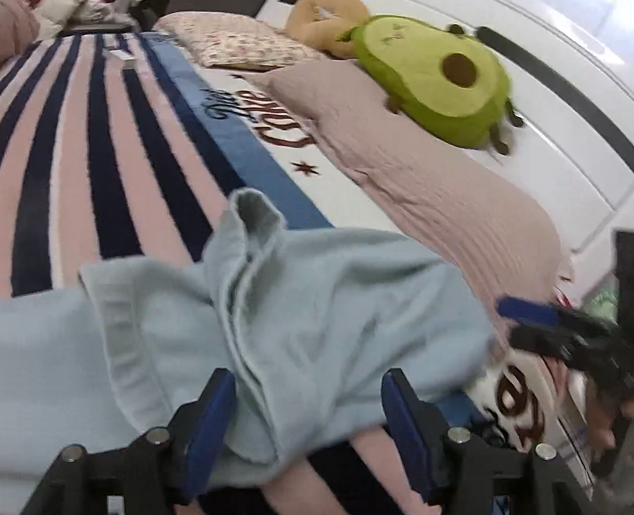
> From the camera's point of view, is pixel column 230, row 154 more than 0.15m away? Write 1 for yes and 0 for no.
1
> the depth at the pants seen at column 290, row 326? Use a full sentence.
The z-distance from the camera to the pants seen at column 290, row 326 is 0.179m.
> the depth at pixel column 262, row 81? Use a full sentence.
The distance from the camera to pixel column 262, row 81 is 0.578m.
